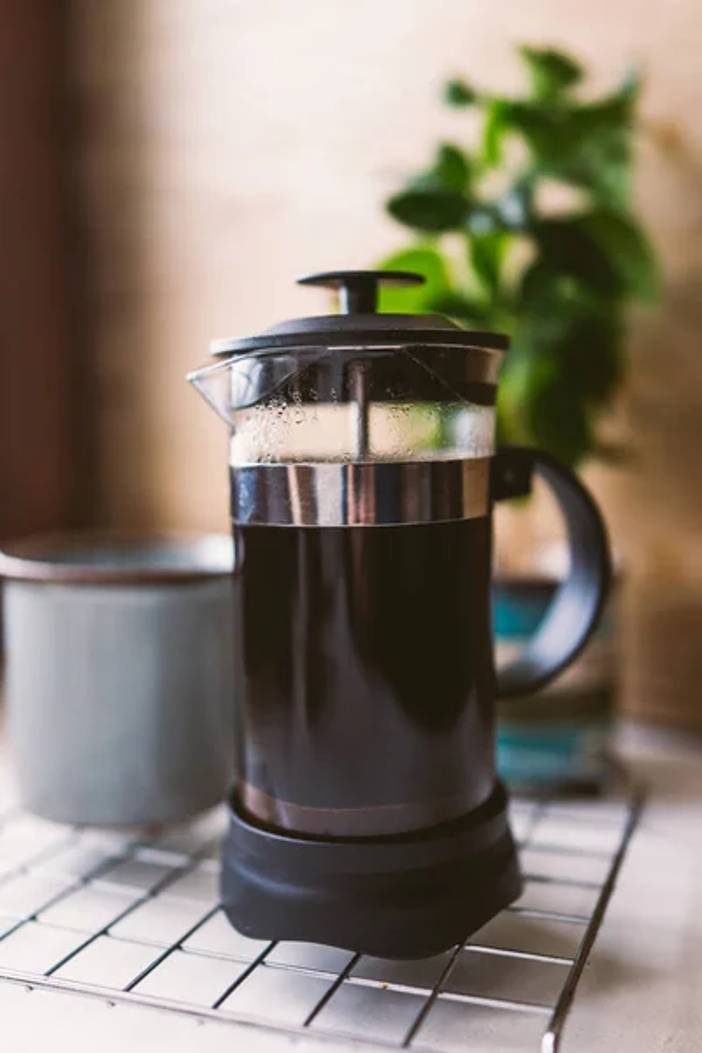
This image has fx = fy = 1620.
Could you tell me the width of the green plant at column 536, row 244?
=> 0.111 m
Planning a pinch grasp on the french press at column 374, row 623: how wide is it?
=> 0.114 m
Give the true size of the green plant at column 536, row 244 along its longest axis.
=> 0.174 m
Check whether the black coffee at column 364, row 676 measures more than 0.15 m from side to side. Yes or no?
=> no
